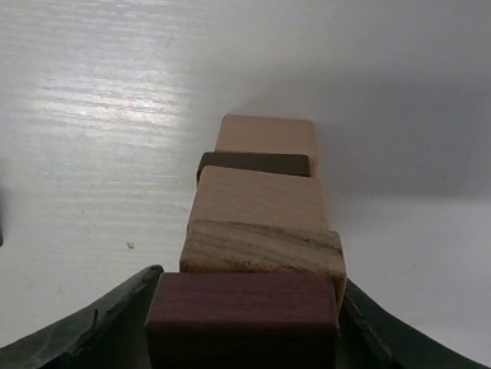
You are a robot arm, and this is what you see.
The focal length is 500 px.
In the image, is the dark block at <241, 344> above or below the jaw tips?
In the image, the dark block at <241, 344> is below the jaw tips.
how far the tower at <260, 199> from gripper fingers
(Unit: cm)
Close to 4.4 centimeters.
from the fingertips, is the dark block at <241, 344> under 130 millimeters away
Yes.
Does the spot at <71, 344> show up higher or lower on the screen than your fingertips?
The spot at <71, 344> is lower in the frame.
